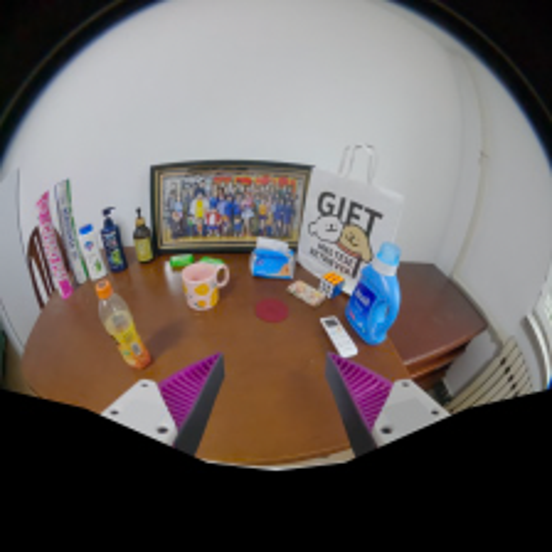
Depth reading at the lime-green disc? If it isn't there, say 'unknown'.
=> unknown
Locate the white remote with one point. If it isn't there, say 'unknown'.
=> (338, 333)
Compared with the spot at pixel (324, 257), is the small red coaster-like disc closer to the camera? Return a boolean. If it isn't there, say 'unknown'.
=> true
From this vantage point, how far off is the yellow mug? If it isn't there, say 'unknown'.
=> The depth is 516 millimeters.
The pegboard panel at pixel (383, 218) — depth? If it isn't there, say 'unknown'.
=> unknown
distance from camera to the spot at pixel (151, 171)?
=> Its depth is about 613 millimeters.
